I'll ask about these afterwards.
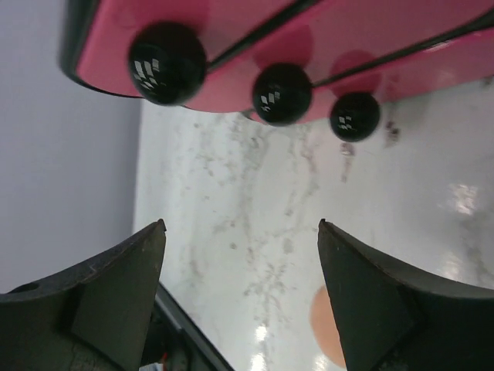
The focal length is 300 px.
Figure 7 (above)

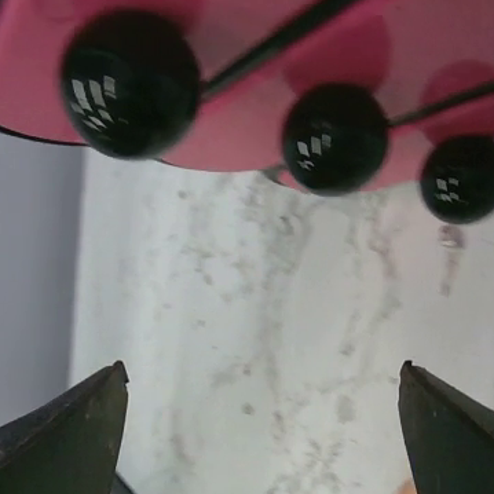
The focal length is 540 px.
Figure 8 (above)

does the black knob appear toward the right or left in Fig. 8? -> left
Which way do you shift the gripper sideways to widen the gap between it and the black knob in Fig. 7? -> right
